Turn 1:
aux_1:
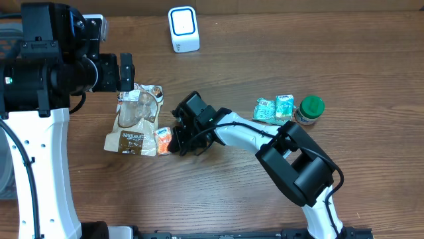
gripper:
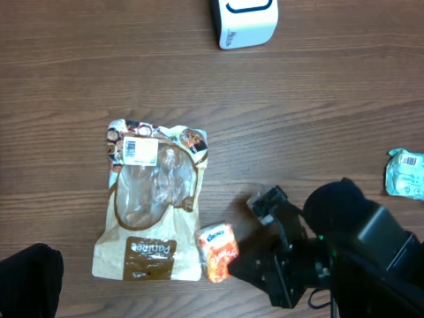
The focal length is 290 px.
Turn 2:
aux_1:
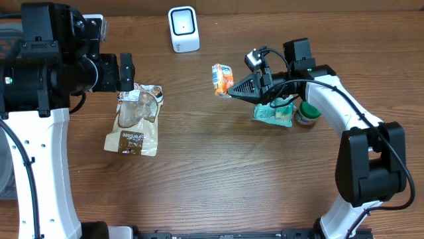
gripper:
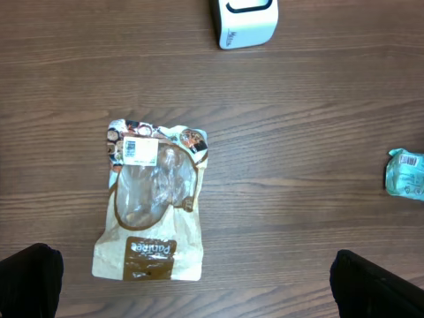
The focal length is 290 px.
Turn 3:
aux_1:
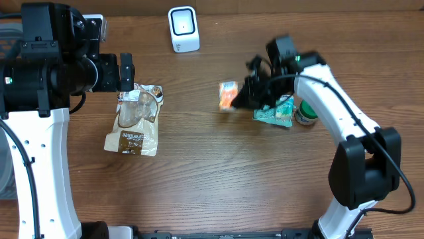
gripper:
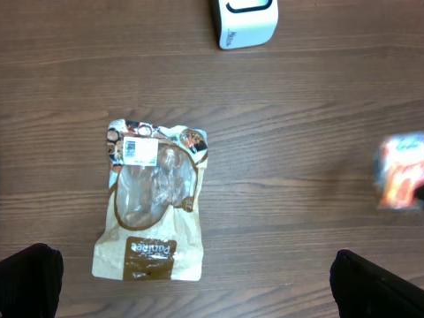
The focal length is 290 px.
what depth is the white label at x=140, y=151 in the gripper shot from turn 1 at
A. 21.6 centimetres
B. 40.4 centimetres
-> B
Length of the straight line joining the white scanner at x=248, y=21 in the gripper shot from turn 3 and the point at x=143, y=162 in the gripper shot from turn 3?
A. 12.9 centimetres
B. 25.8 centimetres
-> B
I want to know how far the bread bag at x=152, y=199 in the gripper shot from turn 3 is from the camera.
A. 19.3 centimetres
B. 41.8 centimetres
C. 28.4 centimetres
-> B
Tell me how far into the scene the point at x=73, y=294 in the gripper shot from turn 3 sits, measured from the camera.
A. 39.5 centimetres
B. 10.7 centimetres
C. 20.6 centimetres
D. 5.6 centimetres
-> A
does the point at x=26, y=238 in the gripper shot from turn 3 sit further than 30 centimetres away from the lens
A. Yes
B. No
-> A
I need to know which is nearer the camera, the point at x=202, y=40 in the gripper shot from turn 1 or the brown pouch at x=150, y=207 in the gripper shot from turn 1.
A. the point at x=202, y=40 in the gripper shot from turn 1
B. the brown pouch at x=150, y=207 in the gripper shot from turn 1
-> B
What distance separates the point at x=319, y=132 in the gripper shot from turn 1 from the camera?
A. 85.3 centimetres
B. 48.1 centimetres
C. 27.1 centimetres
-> B
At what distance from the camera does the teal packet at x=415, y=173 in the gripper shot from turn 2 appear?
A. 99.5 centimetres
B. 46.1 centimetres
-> B
